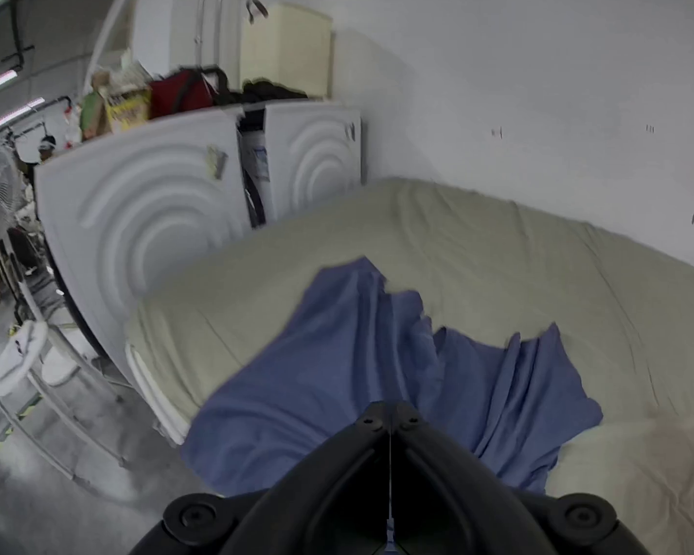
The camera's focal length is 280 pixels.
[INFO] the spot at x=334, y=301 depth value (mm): 376
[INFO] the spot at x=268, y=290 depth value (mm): 430
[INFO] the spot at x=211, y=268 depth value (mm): 498
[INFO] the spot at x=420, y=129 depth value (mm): 1072
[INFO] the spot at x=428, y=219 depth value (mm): 628
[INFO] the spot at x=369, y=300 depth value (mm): 373
